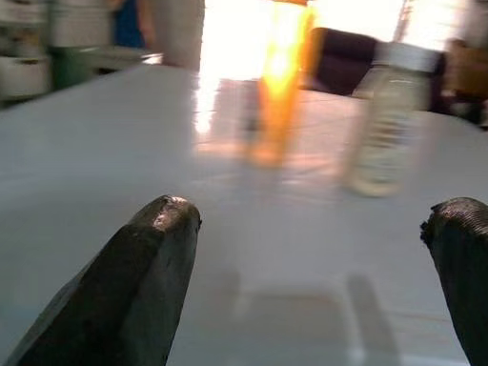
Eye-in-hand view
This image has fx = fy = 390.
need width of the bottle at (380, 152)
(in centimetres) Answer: 3.8 cm
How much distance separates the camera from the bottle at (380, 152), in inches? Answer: 12.9 in
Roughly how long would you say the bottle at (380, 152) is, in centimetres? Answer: 12.9 cm
